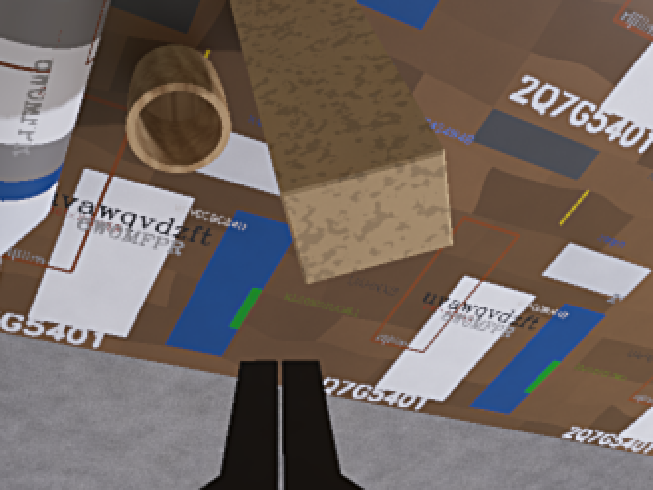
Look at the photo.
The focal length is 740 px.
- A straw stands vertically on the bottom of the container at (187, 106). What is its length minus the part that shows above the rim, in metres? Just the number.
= 0.03
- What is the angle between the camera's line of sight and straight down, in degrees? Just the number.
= 43
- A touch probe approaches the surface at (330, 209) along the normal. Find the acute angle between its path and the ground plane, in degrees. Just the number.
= 90
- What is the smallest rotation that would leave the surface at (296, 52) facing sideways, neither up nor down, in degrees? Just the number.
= 0
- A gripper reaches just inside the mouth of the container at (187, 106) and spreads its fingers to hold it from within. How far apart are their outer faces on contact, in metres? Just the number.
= 0.03
